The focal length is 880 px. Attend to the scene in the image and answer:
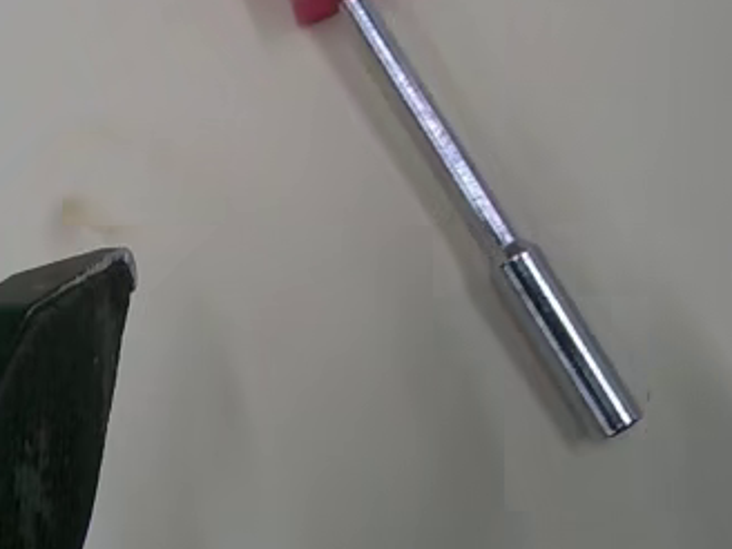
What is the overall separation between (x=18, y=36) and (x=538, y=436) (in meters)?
0.12

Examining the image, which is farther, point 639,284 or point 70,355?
point 639,284

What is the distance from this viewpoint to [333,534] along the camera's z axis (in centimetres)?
14.3

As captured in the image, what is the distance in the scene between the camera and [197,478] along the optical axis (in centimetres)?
14.3

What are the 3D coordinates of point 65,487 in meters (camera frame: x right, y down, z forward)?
(-0.027, 0.019, 0.081)

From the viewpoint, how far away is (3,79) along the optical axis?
15.4cm

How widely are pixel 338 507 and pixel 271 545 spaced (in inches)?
0.47

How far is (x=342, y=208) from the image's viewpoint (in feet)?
0.51

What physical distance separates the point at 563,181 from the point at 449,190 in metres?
0.02

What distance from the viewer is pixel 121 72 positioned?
0.512 ft

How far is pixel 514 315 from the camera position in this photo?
0.15m

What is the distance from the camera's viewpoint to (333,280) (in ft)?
0.50

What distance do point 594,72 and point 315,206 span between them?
2.30 inches

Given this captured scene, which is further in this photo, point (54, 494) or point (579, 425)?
point (579, 425)

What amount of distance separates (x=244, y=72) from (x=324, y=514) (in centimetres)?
7.7

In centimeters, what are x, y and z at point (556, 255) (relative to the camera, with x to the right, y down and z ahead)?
(3.4, -0.3, 15.6)

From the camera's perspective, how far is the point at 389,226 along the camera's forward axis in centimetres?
15.4

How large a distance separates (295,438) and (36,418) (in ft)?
0.25

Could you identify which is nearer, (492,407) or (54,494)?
(54,494)

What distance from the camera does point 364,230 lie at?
0.505ft

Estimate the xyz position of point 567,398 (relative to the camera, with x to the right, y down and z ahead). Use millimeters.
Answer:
(34, 21, 150)
